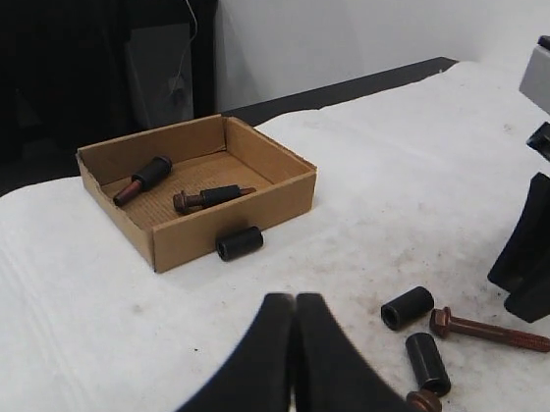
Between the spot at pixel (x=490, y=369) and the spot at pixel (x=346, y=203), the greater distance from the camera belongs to the spot at pixel (x=346, y=203).
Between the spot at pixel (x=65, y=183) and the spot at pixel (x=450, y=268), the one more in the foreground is the spot at pixel (x=450, y=268).
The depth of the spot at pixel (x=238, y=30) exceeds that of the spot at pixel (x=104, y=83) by 433 mm.
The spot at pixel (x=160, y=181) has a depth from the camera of 469 mm.
